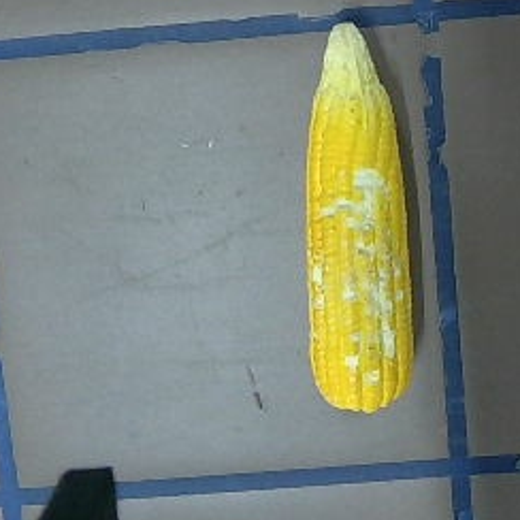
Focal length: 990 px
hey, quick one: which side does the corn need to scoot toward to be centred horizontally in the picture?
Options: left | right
left
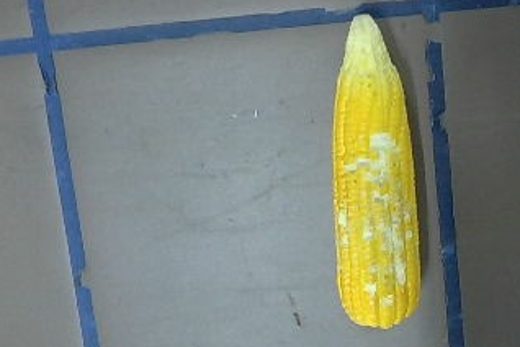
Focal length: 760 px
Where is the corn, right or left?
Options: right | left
right
